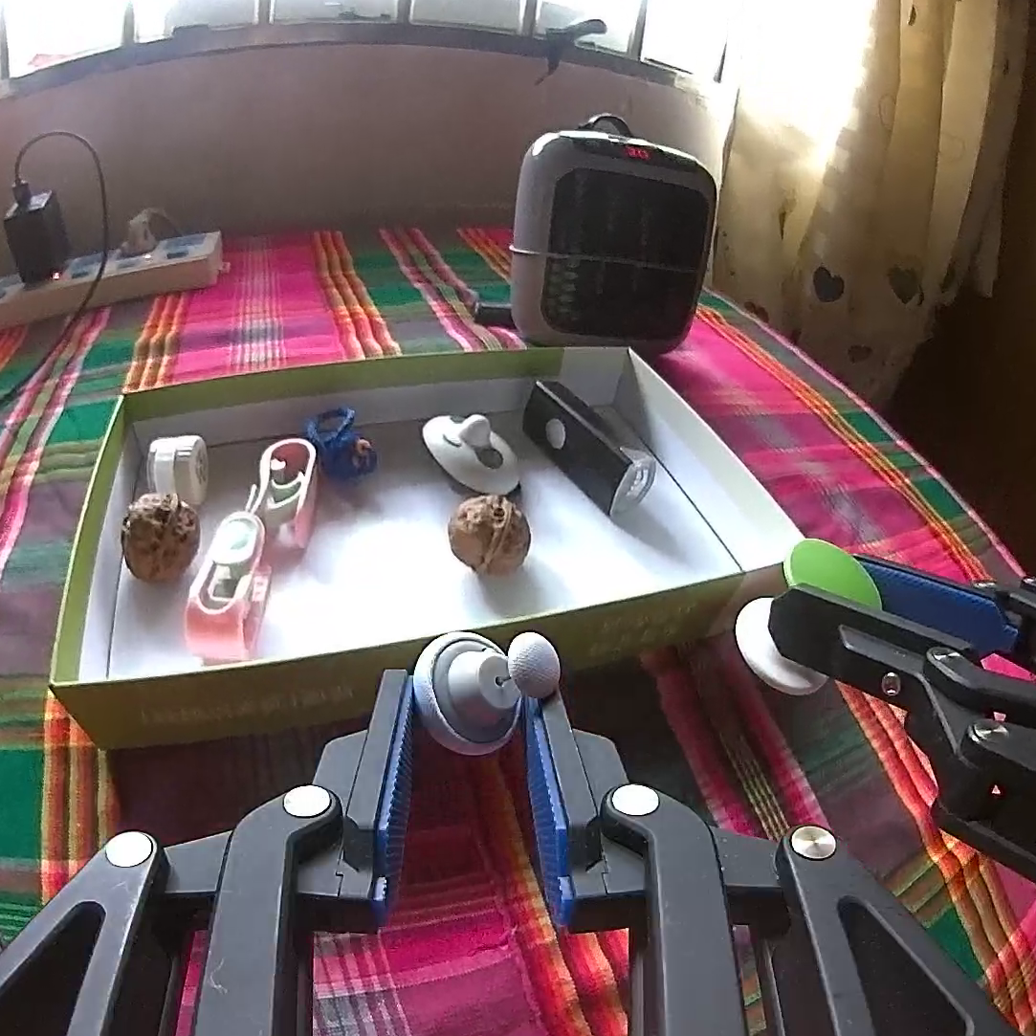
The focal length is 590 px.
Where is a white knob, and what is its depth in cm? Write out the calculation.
Position in the image: (473, 452)
Edges: (440, 416), (509, 494)
Size in pixels = sqrt((509 - 440)**2 + (494 - 416)**2) = 104 px
Real size ~ 4.3 cm
Depth = focal length * real size / size in pixels = 590 * 4.3 / 104 = 24.4 cm
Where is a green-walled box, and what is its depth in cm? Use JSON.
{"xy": [296, 700], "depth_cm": 14.7}
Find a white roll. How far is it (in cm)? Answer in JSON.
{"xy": [175, 463], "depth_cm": 20.0}
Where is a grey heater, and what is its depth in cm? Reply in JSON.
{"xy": [610, 242], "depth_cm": 29.1}
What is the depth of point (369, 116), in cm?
47.1
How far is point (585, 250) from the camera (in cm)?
29.3
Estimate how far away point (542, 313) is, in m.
0.318
